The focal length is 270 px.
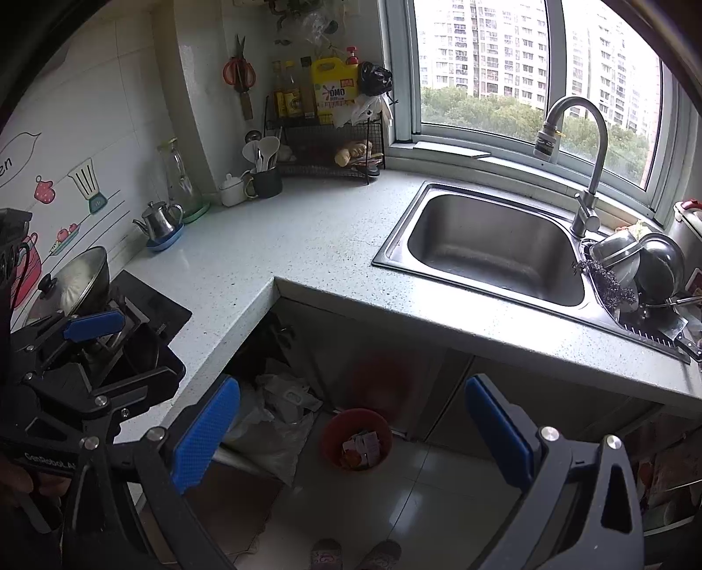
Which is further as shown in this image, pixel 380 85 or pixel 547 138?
pixel 380 85

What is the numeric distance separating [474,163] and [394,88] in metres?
0.338

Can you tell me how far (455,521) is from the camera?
2.279 feet

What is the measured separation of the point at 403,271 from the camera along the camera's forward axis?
0.445m

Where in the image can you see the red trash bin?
(356, 439)

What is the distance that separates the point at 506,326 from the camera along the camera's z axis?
347mm

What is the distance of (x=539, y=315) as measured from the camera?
0.352 m

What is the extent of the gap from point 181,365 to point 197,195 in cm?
58.3

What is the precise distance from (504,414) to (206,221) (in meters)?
0.823

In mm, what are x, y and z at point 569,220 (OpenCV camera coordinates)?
(579, -214, 527)

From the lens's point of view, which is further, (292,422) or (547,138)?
(292,422)

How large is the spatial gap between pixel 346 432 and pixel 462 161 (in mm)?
1011

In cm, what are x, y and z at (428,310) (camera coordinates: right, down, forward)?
(10.9, 1.4, 38.5)

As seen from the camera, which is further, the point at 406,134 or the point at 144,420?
the point at 406,134

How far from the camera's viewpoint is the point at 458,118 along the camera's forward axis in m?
0.662

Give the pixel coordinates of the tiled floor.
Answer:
(439, 490)

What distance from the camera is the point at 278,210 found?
0.652 metres

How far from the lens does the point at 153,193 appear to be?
25.25 inches

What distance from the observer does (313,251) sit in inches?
20.05
